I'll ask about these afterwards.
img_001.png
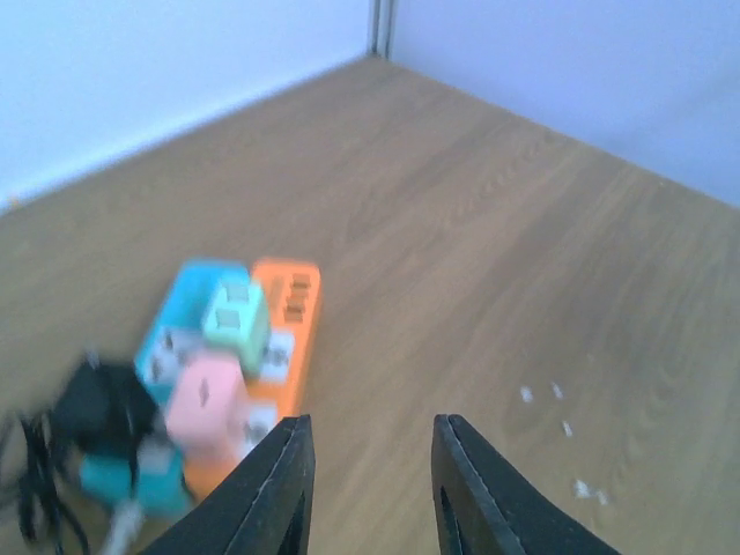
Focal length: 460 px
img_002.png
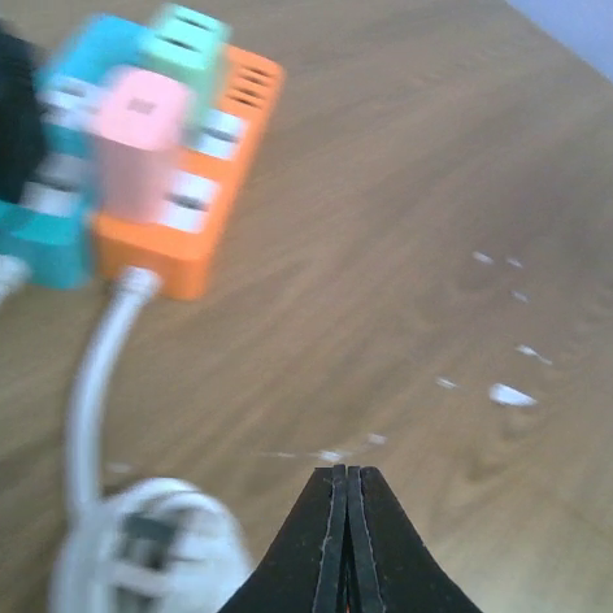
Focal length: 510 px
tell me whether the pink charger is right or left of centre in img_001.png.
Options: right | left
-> left
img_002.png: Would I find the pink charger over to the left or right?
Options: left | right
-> left
